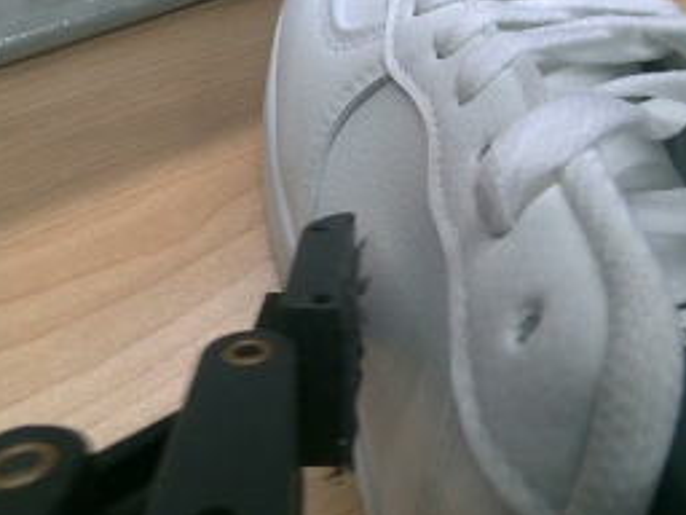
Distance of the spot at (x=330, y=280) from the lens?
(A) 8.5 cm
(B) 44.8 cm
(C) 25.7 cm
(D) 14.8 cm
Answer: (A) 8.5 cm
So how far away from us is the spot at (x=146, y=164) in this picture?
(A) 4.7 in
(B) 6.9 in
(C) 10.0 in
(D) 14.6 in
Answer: (B) 6.9 in
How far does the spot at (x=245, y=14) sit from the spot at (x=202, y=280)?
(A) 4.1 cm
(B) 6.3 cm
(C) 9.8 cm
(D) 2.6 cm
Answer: (C) 9.8 cm
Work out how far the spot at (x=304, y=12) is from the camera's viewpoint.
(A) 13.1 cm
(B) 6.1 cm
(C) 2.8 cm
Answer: (A) 13.1 cm
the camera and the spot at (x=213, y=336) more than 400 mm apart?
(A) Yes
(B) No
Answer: (B) No
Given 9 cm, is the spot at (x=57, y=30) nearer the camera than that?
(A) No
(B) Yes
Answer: (A) No
